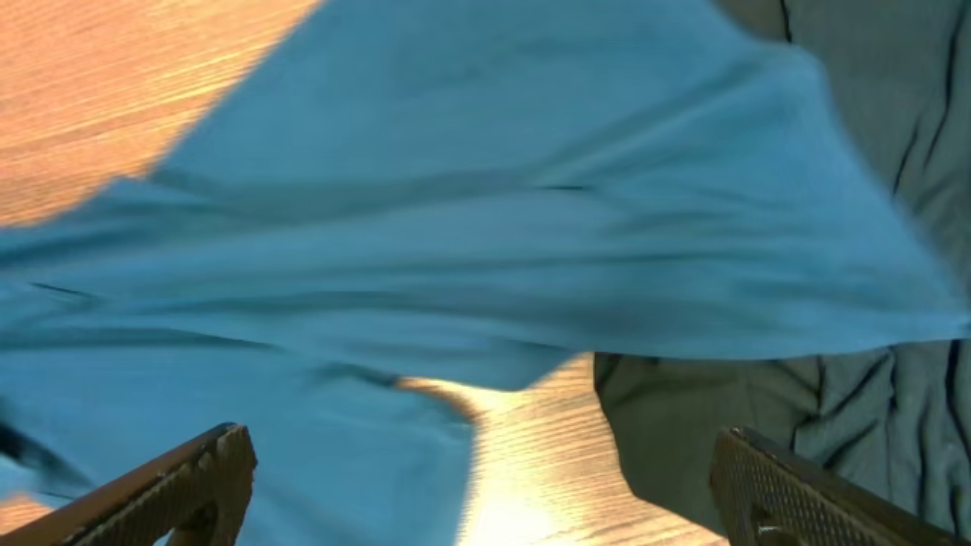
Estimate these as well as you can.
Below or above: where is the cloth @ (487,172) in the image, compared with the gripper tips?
above

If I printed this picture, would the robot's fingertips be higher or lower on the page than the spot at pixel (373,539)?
higher

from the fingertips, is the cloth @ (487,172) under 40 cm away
yes

